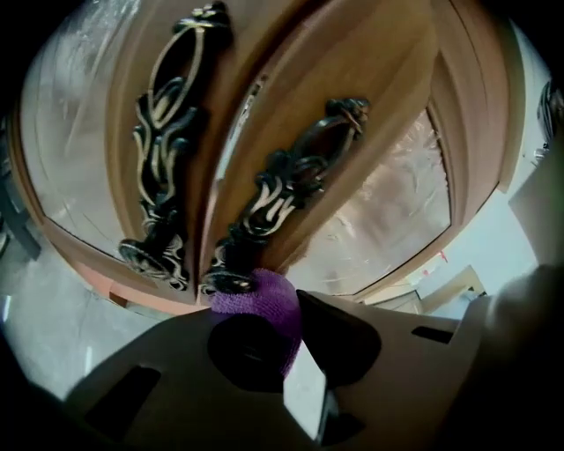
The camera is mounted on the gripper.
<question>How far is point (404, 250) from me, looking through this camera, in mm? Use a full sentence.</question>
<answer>From the viewpoint of this photo, point (404, 250) is 131 millimetres away.</answer>
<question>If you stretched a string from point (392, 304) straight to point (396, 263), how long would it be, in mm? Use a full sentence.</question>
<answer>The actual distance between point (392, 304) and point (396, 263) is close to 1159 millimetres.</answer>
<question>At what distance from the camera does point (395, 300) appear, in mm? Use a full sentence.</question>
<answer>Measured from the camera, point (395, 300) is 885 millimetres away.</answer>
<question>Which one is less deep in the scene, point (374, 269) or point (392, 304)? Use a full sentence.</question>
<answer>Comparing how far point (374, 269) and point (392, 304) are from the camera, the nearer is point (374, 269).</answer>
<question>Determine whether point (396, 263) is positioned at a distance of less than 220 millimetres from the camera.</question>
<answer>yes</answer>
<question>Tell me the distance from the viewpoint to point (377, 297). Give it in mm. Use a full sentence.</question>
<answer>From the lens, point (377, 297) is about 671 millimetres away.</answer>
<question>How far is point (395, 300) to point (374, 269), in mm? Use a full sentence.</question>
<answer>The distance from point (395, 300) to point (374, 269) is 1252 millimetres.</answer>
